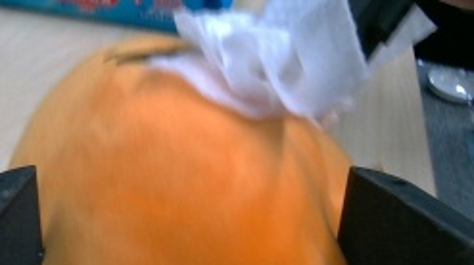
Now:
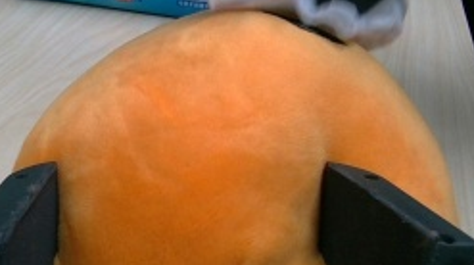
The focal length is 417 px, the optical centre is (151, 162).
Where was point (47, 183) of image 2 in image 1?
on the gripper
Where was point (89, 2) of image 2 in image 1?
[51, 10]
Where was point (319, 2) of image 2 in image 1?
moved
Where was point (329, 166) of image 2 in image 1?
moved
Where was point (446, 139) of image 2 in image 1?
[382, 151]
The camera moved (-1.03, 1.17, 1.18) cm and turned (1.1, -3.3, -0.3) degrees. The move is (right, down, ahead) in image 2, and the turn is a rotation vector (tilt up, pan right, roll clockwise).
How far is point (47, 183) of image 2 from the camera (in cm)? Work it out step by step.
Match in image 1: it moves with the camera, so can't triangulate
Estimated depth ≈ 8.7 cm
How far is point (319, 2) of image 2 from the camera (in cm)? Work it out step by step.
Match in image 1: it moved, so can't triangulate
Estimated depth ≈ 12.0 cm
